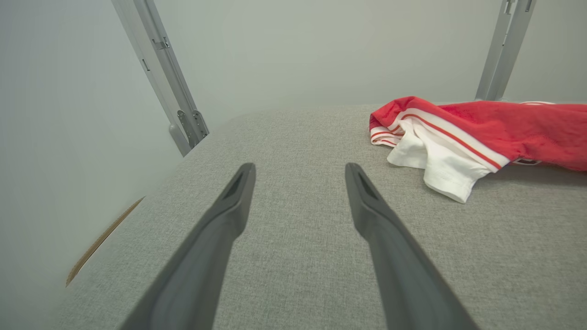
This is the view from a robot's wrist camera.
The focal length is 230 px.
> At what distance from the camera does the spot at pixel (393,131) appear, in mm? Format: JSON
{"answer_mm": 284}
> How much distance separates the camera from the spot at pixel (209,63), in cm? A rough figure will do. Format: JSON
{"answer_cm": 75}
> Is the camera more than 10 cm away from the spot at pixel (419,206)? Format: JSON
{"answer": true}
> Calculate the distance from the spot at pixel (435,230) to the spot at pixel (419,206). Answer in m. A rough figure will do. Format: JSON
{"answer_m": 0.03}
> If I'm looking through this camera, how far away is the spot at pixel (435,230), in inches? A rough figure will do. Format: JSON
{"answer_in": 7}
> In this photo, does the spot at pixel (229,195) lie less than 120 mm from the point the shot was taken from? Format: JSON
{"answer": true}
